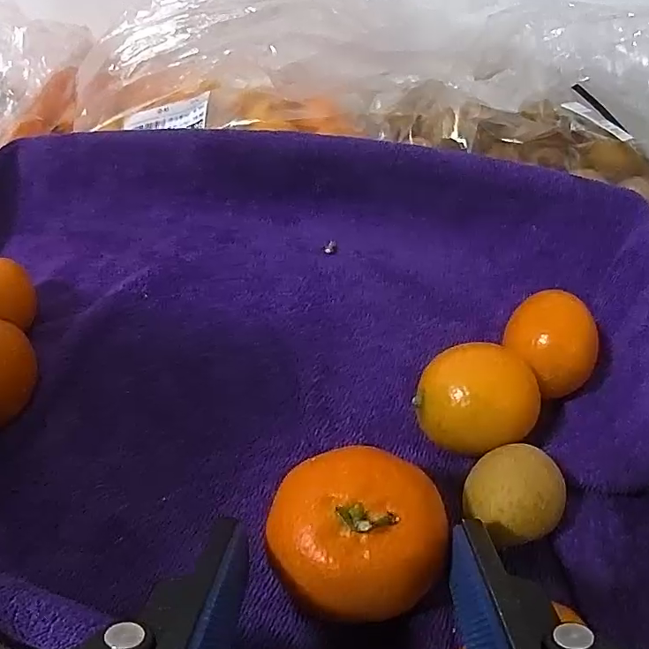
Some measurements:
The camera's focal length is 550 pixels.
The orange at <359, 528> is roughly four centimetres across.
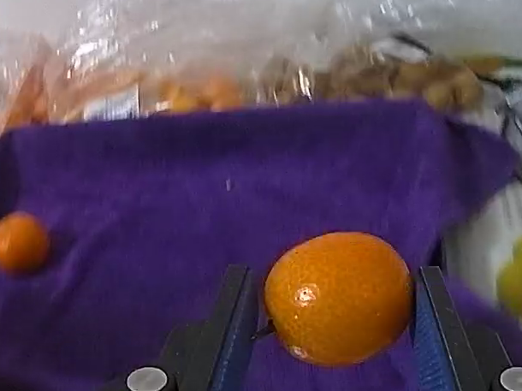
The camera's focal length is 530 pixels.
The small orange fruit at <339, 296> is roughly three centimetres across.
